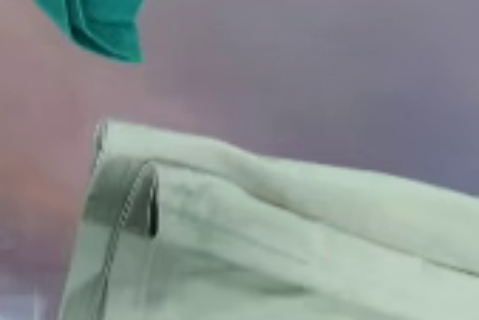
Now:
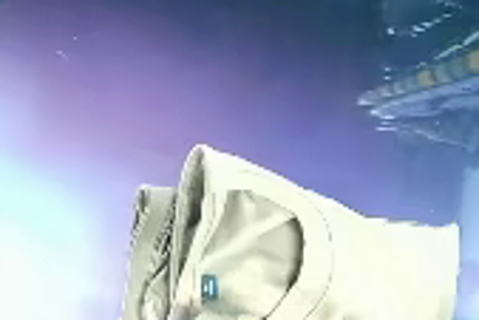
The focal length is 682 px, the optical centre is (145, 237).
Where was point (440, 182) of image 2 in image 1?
out of view
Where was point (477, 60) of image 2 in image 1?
out of view
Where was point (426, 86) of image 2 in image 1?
out of view
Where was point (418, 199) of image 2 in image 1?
out of view
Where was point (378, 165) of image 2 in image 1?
out of view
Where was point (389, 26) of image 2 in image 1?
out of view
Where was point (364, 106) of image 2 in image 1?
out of view
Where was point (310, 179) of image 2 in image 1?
out of view
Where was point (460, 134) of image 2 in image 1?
out of view
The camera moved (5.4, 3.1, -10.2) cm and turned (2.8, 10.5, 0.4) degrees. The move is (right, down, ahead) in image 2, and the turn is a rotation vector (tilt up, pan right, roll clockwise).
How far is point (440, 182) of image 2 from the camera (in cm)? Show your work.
Same point in image 1: out of view, so can't triangulate
Depth ≈ 62.8 cm
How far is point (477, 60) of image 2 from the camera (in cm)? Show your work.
Same point in image 1: out of view, so can't triangulate
Depth ≈ 64.7 cm
